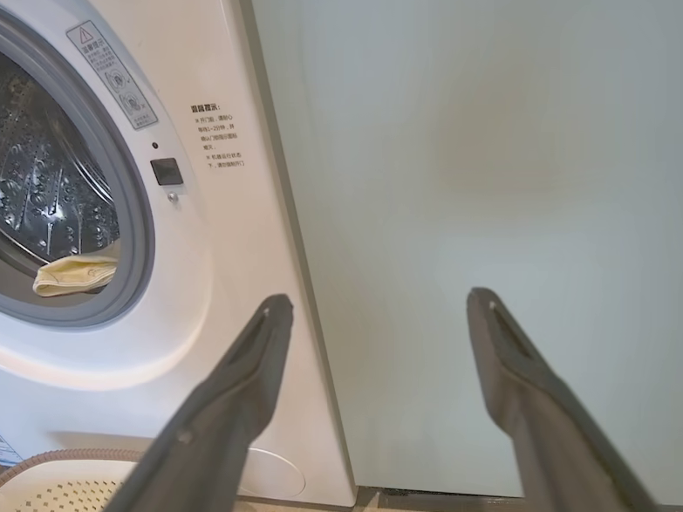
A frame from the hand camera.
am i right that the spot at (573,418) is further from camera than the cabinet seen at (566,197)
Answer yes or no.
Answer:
no
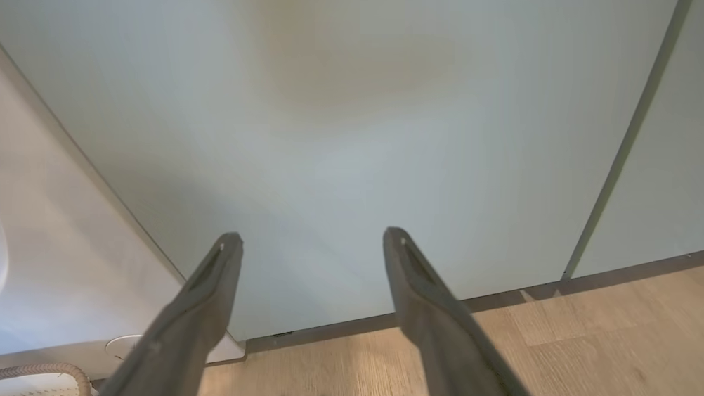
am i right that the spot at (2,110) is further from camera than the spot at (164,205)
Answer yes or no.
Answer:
no
